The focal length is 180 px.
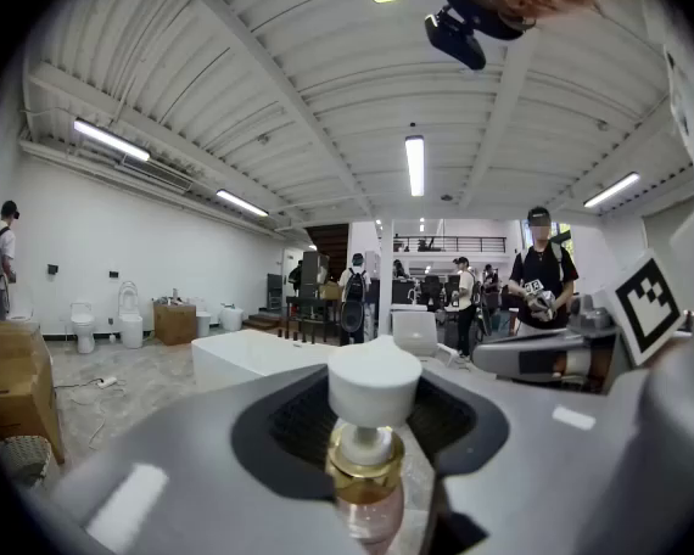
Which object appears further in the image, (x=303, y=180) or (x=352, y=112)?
(x=303, y=180)

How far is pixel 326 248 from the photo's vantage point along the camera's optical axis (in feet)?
17.59

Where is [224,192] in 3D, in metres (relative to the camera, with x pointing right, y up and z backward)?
(-2.008, 1.355, -2.560)

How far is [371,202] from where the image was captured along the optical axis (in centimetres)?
358.5

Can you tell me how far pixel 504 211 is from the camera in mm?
2830

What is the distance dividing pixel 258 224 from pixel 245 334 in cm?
372.4

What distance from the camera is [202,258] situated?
11.333ft

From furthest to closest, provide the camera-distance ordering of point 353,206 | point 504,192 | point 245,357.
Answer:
point 353,206 > point 504,192 > point 245,357

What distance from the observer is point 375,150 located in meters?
2.04

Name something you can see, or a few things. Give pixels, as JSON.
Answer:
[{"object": "bottle", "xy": [364, 459]}]

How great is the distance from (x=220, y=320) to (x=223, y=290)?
0.71 meters

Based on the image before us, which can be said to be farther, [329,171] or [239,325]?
[239,325]

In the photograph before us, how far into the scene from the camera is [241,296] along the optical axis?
442.6 cm

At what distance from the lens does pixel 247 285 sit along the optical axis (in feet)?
15.17

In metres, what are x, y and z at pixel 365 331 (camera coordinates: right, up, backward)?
(0.338, -1.001, -3.271)

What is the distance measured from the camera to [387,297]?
3.59 meters

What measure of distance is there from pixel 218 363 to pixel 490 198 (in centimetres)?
442.0

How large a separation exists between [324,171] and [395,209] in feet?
5.70
